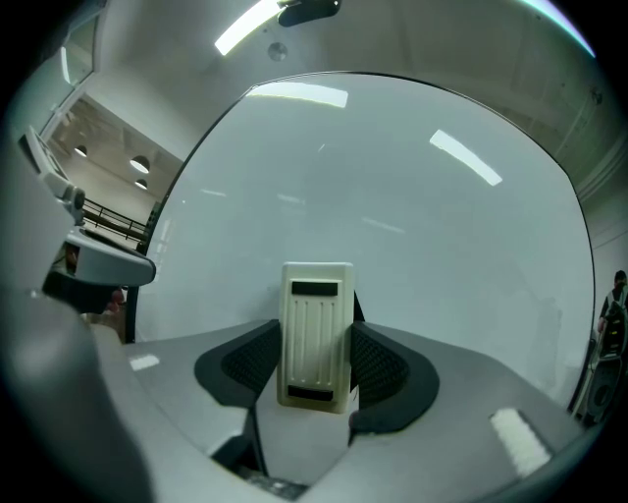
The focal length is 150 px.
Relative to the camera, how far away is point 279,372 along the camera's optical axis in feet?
0.300

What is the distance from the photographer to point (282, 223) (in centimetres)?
16.9

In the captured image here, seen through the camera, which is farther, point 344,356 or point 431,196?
point 431,196

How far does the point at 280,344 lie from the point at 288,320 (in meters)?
0.020

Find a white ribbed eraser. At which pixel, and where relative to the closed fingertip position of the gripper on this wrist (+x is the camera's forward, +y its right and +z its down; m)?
(317, 330), offset (-0.012, 0.009, 0.002)

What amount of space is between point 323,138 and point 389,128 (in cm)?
10.5

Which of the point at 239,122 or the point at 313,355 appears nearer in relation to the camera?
the point at 313,355

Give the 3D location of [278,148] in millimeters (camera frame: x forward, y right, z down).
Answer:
(207, -58, -161)

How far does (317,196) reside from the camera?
0.550 ft

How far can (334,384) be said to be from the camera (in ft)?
0.276

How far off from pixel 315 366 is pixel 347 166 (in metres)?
0.209

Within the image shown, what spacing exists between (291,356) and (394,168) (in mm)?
222

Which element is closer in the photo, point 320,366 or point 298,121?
point 320,366

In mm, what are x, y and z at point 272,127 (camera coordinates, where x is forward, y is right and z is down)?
(230, -81, -233)

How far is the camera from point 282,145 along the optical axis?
0.681 ft

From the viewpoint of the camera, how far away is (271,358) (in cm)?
8.5

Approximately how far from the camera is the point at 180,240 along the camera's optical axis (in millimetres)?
205

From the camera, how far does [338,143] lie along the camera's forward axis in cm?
18.6
